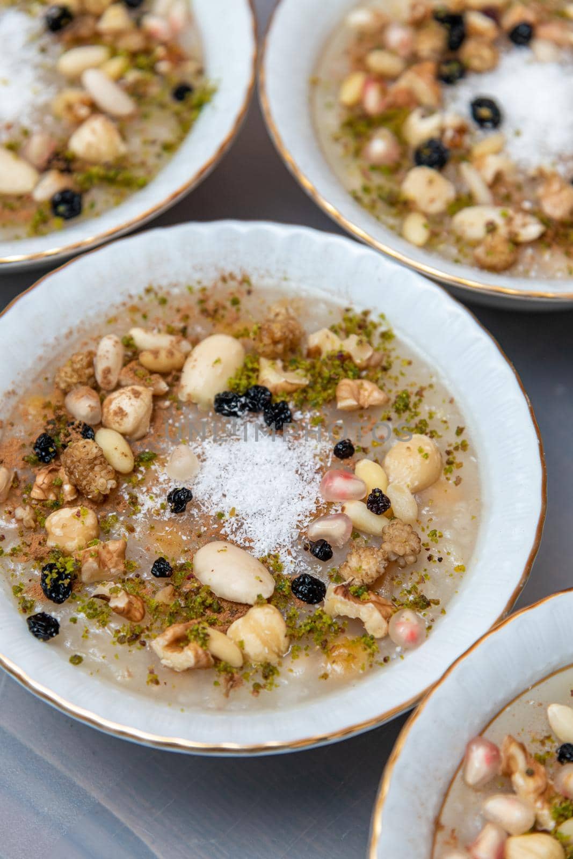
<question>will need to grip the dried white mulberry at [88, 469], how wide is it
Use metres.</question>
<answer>0.010 meters.</answer>
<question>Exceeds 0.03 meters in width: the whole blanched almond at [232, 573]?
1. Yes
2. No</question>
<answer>2</answer>
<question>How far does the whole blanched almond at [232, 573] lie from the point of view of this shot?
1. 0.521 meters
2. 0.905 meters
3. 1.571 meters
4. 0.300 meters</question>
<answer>4</answer>
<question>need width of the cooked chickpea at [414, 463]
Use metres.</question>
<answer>0.013 meters.</answer>
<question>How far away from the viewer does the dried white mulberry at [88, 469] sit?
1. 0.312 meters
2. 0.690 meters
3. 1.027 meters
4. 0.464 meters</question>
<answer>1</answer>
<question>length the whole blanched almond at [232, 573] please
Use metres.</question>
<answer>0.021 meters.</answer>
